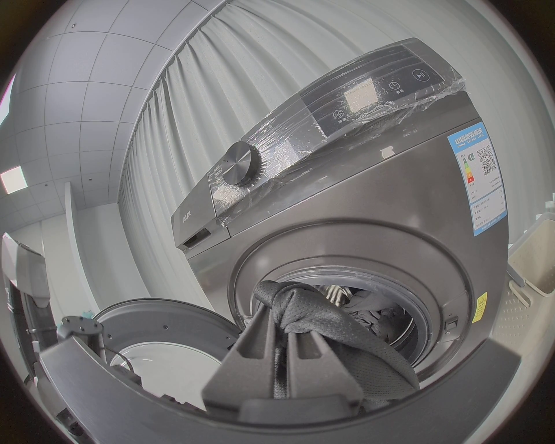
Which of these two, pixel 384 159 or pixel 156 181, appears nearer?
pixel 384 159

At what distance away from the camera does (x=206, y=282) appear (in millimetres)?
334

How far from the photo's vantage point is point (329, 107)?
0.13 metres

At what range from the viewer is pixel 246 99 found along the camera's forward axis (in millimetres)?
710

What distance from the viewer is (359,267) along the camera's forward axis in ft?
0.56

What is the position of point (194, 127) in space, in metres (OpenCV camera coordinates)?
(-0.623, -0.707, 0.920)

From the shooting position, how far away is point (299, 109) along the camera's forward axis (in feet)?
0.49

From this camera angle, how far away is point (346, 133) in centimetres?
12.5

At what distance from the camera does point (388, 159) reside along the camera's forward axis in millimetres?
120

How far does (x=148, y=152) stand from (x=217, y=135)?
4.154 ft

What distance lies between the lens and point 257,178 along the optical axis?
0.18 metres

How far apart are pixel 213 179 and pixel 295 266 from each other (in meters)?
0.19

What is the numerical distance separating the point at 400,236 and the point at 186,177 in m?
1.32

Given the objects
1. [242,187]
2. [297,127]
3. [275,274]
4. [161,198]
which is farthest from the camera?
[161,198]

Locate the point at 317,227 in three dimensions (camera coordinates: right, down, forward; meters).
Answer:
(0.048, 0.007, 0.178)

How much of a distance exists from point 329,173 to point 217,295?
1.159 ft

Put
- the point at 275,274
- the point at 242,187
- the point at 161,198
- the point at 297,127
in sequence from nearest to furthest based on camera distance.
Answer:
the point at 297,127
the point at 242,187
the point at 275,274
the point at 161,198

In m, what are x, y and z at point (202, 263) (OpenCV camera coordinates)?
(-0.172, 0.094, 0.313)

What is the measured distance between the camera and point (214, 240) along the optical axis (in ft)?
0.87

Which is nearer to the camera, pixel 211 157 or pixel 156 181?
pixel 211 157

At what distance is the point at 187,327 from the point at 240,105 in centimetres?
102.6

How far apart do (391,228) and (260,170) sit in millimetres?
166

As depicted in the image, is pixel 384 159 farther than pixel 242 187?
No
